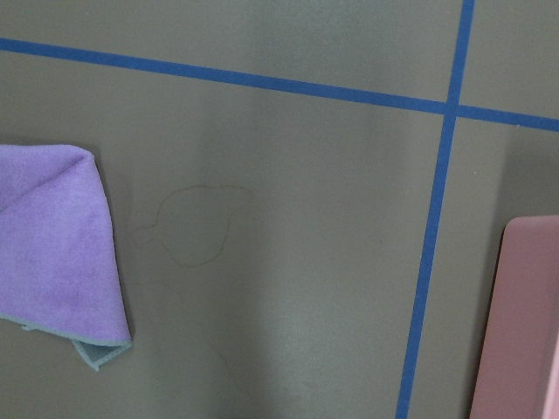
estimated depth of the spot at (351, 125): 33 cm
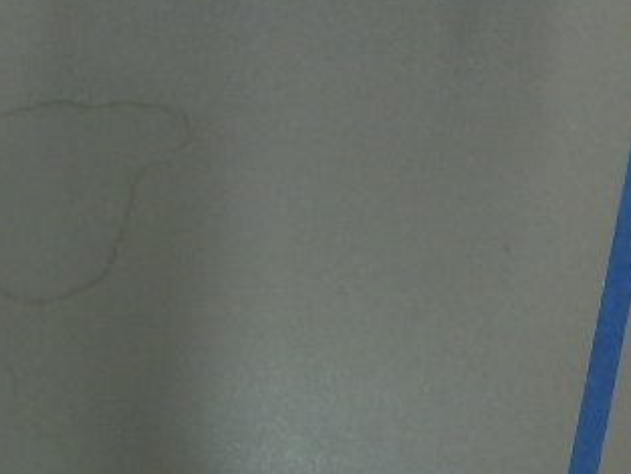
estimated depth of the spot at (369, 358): 32 cm
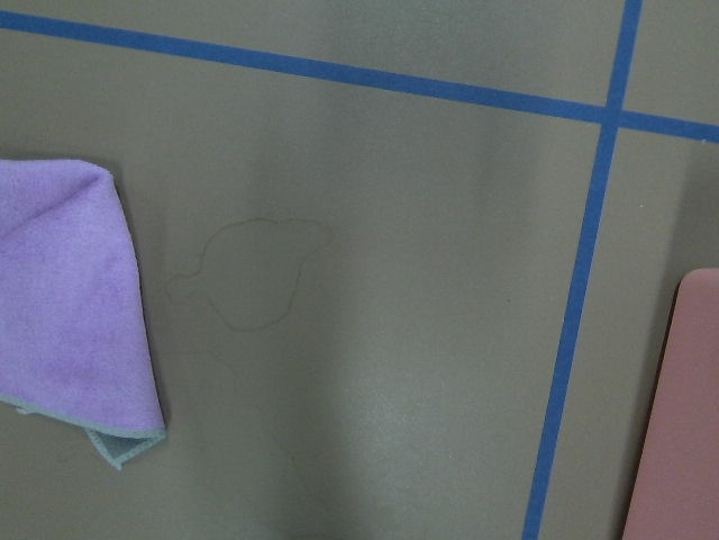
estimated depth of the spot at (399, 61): 31 cm
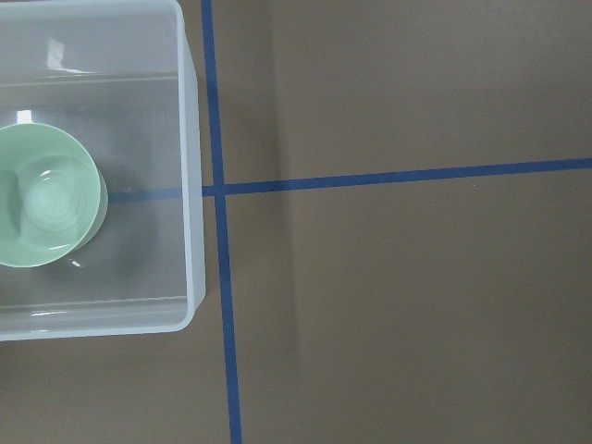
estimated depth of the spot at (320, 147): 41 cm
